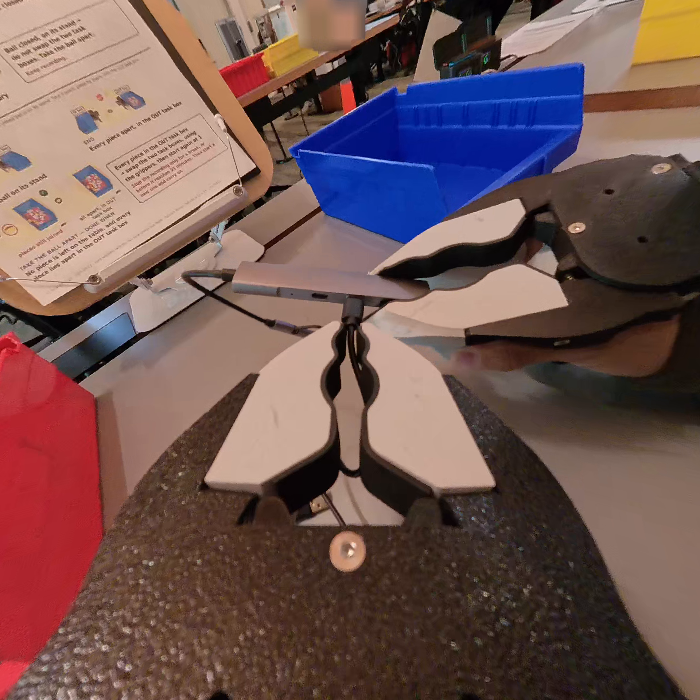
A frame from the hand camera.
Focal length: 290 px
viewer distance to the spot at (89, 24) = 0.305 meters
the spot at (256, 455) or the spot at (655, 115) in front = the spot at (256, 455)
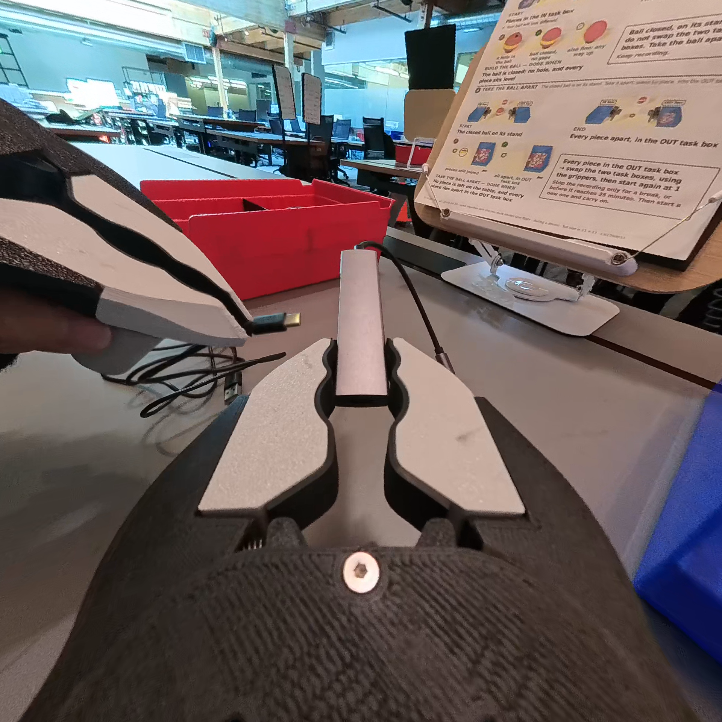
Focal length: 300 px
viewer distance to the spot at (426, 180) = 0.410 meters
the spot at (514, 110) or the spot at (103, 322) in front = the spot at (103, 322)
